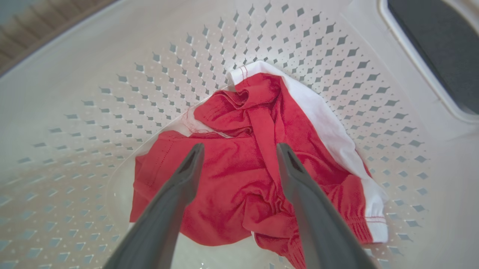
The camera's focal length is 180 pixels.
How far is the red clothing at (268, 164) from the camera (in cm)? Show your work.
Actual size: about 16.0 cm
Endpoints: (251, 233), (291, 77)
Size in pixels = sqrt((291 - 251)^2 + (233 - 77)^2) = 161 px
Distance = focal length * actual size / size in pixels = 180 * 16.0 / 161 = 17.9 cm
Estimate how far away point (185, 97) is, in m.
0.184
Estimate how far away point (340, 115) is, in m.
0.180
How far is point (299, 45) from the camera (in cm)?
15.9
